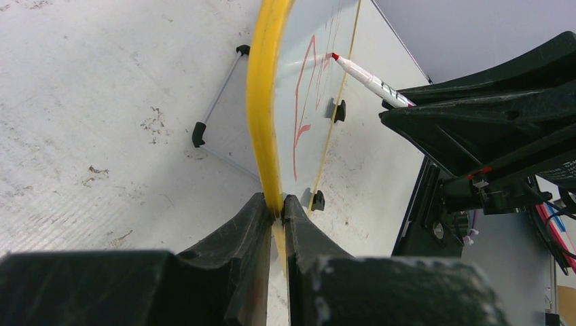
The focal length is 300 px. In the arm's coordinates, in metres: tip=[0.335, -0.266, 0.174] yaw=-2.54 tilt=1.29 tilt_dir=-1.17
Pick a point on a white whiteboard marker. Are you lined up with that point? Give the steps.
White whiteboard marker: pixel (363, 76)
Going straight down, the gripper lands at: (183, 231)
Gap right in the image ≈ 0.063 m
Gap up in the image ≈ 0.097 m
Image right, in the arm's axes = (cos(yaw), sin(yaw)) = (cos(-2.54), sin(-2.54)) = (-0.824, -0.566)
Image up, in the arm's axes = (-sin(yaw), cos(yaw)) = (0.566, -0.824)
Move = gap right × image right + gap up × image up = 0.063 × (-0.824, -0.566) + 0.097 × (0.566, -0.824) = (0.003, -0.116) m
New position = tip + move = (0.335, -0.266) + (0.003, -0.116) = (0.338, -0.382) m
Distance to move = √(0.003² + (-0.116)²) = 0.116 m
Lined up (within 0.02 m)? 0.116 ≥ 0.02, so no
